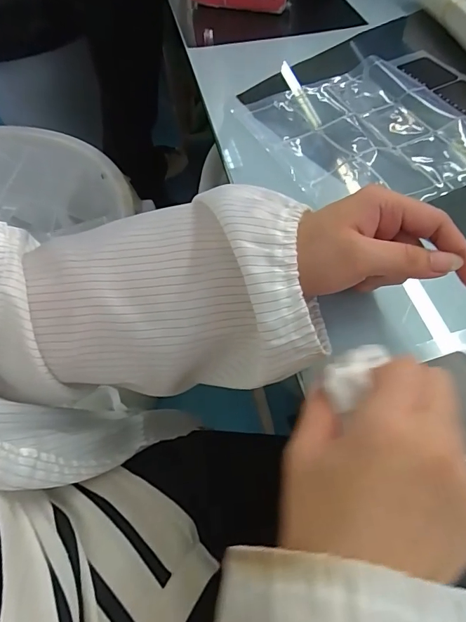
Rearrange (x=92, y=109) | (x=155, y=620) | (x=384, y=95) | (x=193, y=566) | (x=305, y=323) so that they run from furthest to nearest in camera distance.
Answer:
(x=92, y=109) → (x=384, y=95) → (x=193, y=566) → (x=155, y=620) → (x=305, y=323)

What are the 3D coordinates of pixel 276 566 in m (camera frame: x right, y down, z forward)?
(0.018, 0.095, 0.164)

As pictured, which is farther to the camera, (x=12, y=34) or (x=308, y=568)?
(x=12, y=34)

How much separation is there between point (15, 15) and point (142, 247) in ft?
3.407

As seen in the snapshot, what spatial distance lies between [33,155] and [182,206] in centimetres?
55.5

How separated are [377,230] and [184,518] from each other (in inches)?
10.29

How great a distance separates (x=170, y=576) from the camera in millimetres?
287

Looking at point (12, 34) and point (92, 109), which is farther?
point (92, 109)

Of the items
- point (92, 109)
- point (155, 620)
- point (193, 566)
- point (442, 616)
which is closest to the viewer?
point (442, 616)

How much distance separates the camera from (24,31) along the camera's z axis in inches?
38.94

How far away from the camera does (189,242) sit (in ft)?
0.943

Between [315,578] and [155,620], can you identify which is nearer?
[315,578]

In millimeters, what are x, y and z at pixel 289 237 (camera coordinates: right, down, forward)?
(34, -44, 229)

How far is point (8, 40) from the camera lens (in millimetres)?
1008

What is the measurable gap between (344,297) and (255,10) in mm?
458

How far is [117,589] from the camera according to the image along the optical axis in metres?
0.269

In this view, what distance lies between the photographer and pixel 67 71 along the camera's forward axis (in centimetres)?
128.2

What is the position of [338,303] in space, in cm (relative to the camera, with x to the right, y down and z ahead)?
(7.8, -0.7, 28.8)

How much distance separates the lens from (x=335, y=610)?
0.146 meters

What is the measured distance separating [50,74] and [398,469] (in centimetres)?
156.7

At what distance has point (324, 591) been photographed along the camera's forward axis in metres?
0.151

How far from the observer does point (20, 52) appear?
1.058 metres

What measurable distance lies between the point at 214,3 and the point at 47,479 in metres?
0.584
